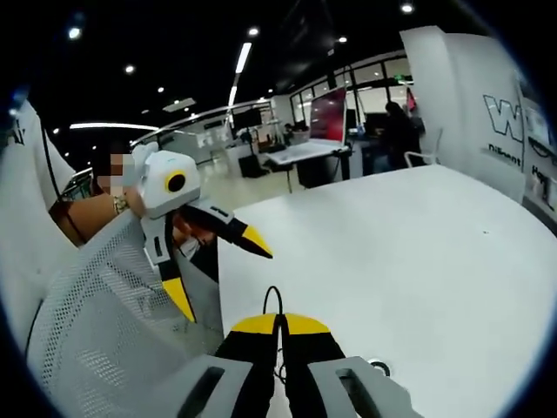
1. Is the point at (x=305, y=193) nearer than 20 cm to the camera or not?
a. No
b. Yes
a
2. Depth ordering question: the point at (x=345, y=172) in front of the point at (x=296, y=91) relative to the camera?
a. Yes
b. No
a
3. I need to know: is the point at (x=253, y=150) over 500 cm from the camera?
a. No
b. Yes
a
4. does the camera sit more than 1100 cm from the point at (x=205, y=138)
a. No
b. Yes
a
